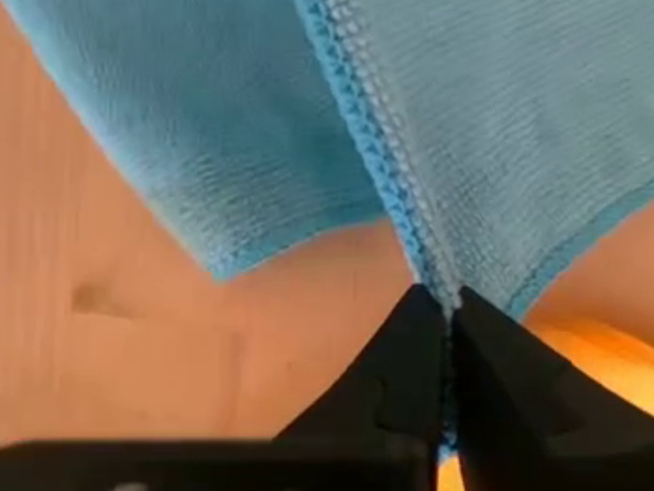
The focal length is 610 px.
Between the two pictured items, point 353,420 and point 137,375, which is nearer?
point 353,420

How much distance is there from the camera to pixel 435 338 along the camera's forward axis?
8.4cm

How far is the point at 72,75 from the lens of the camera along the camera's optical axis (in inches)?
6.07

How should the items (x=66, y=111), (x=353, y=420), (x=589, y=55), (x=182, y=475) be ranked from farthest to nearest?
(x=66, y=111), (x=589, y=55), (x=353, y=420), (x=182, y=475)

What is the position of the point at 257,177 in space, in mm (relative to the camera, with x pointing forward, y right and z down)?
(155, -17, -17)

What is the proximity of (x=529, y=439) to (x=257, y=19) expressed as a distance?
12.0cm

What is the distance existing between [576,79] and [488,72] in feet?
0.08

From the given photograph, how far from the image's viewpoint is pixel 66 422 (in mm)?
183

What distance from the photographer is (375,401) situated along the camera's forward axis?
0.07m

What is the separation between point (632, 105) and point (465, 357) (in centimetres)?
9.8

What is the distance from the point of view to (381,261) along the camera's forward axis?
0.544ft

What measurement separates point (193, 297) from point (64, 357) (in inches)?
1.60

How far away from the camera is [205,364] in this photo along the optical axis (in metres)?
0.18

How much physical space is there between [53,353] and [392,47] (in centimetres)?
12.5

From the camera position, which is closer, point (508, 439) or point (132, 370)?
point (508, 439)

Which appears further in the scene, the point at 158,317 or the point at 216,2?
the point at 158,317

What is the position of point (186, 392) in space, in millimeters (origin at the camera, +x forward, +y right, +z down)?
(178, -39, 41)

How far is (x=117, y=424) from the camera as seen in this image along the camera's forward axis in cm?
18.2

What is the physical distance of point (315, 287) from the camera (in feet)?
0.55

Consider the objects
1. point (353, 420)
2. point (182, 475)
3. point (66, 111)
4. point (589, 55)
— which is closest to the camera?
point (182, 475)

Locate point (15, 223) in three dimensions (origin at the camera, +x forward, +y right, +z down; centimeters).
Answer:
(17.1, -8.2, -0.6)

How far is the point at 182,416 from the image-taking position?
18.0 cm

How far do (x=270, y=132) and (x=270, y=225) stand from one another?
2.4 centimetres
